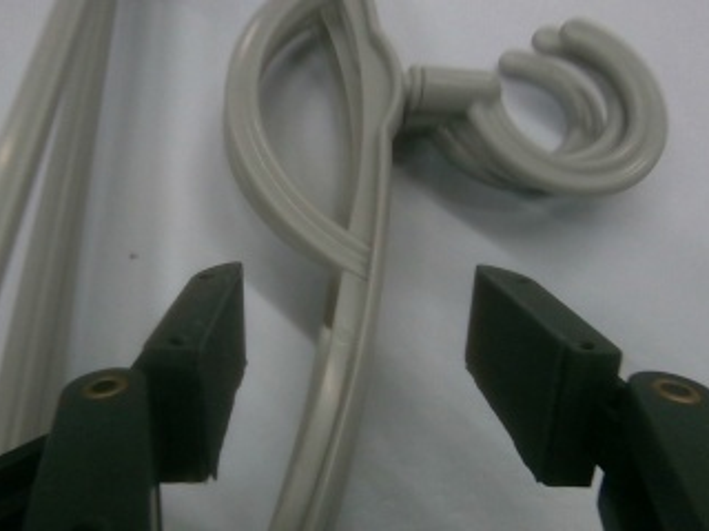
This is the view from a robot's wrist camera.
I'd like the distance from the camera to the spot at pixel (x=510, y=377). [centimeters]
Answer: ~8.6 centimeters
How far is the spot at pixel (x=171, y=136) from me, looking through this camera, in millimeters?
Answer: ~178 millimeters
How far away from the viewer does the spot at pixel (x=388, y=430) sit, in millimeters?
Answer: ~137 millimeters
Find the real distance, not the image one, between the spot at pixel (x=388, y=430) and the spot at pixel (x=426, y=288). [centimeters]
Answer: ~4.5 centimeters
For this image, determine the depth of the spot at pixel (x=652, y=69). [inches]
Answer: ~7.7 inches
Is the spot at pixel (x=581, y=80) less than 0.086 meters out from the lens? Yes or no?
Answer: No
